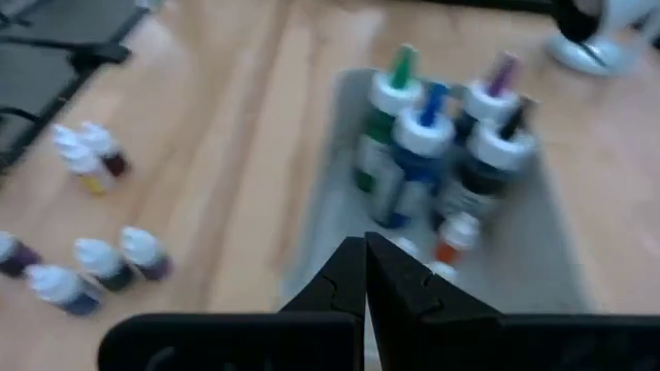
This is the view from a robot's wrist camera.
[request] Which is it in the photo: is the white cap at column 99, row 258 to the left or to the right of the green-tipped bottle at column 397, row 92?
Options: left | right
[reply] left
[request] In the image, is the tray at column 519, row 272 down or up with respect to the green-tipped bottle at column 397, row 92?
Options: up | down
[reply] down
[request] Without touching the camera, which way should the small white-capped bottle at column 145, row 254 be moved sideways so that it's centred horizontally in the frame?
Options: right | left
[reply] right
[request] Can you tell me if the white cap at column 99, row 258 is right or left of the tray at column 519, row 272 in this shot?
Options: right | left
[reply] left
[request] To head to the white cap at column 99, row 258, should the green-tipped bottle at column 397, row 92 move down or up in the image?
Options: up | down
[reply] down
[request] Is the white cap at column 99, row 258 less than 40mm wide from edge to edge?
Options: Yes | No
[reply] Yes
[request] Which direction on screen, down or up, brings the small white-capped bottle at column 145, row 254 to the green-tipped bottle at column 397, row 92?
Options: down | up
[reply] up
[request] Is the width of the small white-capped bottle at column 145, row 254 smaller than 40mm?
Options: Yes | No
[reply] Yes
